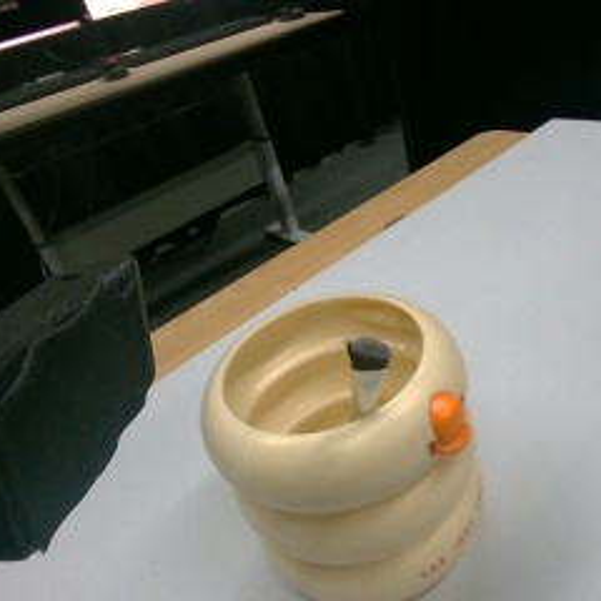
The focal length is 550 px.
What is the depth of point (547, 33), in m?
1.029
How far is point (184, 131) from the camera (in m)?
1.766
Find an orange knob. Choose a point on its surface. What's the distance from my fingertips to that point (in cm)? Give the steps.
Where the fingertips would meet: at (418, 310), depth: about 11.2 cm
Orange knob: at (446, 404), depth: about 18.2 cm
Forward = object depth - fingertip depth = 18.2 - 11.2 = 7.0 cm
Right of the fingertips: about 1.6 cm
Down from the fingertips: about 3.3 cm
Straight-line distance = sqrt(forward^2 + right^2 + down^2) = sqrt(7.0^2 + 1.6^2 + 3.3^2) = 7.9 cm
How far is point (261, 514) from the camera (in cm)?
20.0
